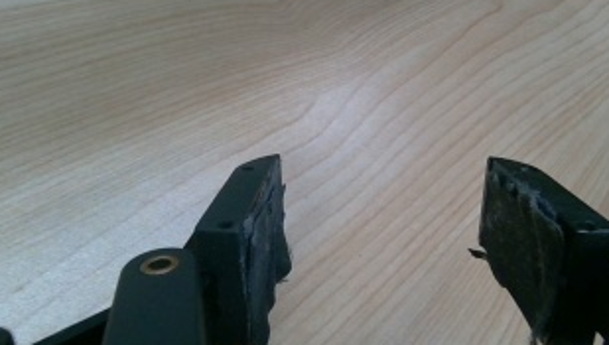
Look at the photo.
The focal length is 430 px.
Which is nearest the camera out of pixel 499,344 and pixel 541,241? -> pixel 541,241
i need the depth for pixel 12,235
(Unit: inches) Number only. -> 4.8
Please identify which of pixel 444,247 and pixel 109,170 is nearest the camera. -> pixel 109,170
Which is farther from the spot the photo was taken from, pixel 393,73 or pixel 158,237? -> pixel 393,73
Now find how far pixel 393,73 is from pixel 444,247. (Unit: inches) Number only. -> 3.3
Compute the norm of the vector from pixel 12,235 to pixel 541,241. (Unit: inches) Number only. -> 5.2
